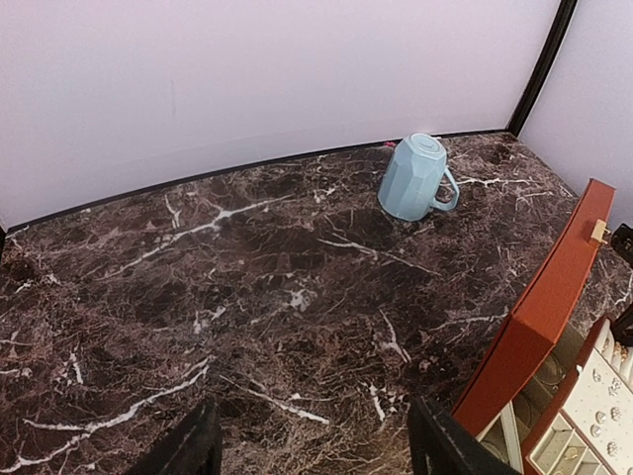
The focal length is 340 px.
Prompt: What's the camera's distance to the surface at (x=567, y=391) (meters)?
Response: 0.220 m

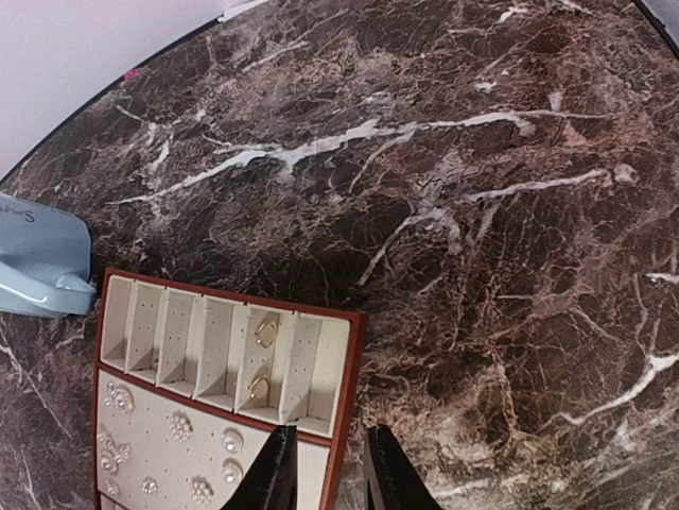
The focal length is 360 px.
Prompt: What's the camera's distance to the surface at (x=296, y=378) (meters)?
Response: 0.156 m

